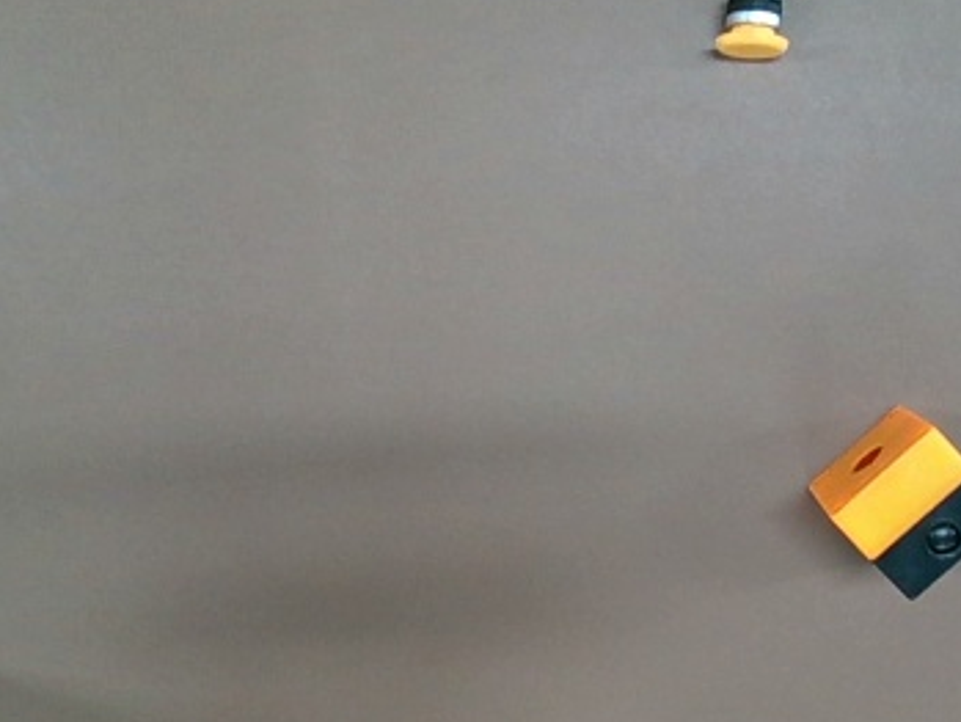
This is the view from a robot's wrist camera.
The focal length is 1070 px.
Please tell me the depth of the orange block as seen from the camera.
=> 21.8 inches.
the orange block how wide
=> 2.8 inches.
